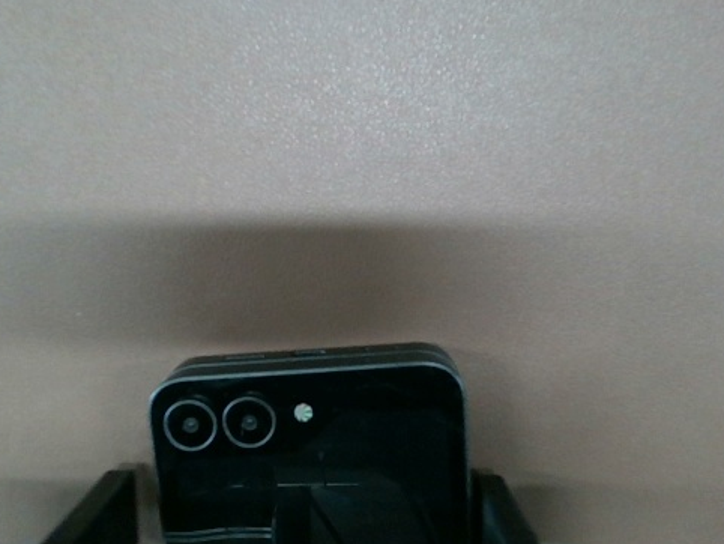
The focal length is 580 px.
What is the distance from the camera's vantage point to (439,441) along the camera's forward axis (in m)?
0.13

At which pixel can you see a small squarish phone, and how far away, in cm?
(307,516), 13.1 cm

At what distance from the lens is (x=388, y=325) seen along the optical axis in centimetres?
14.0

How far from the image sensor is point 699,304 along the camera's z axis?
14.0cm

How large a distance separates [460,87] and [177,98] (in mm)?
64

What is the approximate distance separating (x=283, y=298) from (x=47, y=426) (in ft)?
0.22

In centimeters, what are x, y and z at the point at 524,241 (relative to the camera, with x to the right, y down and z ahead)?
(3.8, -0.7, 13.7)

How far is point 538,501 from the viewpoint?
0.15 m

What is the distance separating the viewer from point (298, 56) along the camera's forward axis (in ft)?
0.43

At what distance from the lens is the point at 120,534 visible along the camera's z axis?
0.14 metres

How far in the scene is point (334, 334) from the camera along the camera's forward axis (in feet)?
0.46

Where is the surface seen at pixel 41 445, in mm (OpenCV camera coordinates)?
(-81, 44, 143)

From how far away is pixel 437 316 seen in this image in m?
0.14

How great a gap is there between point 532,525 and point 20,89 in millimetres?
163

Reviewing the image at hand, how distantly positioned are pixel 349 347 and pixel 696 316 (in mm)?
83
